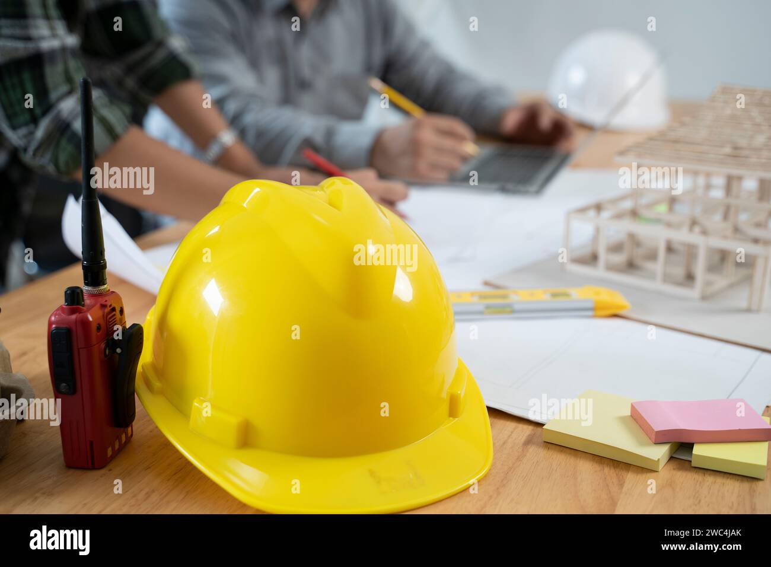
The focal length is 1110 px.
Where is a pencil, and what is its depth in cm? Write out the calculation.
Pixel: (409, 107)
Endpoints: (369, 79), (478, 153)
Size in the image = √((478 − 369)² + (153 − 79)²) = 132 px
Actual size ≈ 18.0 cm
Distance from the camera = focal length × actual size / size in the image = 1110 × 18.0 / 132 = 151.4 cm
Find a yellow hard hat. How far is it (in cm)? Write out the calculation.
Pixel: (312, 356)
Endpoints: (192, 230), (448, 495)
Size in the image = √((448 − 192)² + (495 − 230)²) = 368 px
Actual size ≈ 27.2 cm
Distance from the camera = focal length × actual size / size in the image = 1110 × 27.2 / 368 = 82.0 cm
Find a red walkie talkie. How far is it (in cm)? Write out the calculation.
Pixel: (94, 339)
Endpoints: (85, 77), (94, 466)
Size in the image = √((94 − 85)² + (466 − 77)²) = 389 px
Actual size ≈ 28.9 cm
Distance from the camera = focal length × actual size / size in the image = 1110 × 28.9 / 389 = 82.5 cm
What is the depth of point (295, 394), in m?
0.81
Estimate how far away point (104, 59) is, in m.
1.30
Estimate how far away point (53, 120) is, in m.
1.11
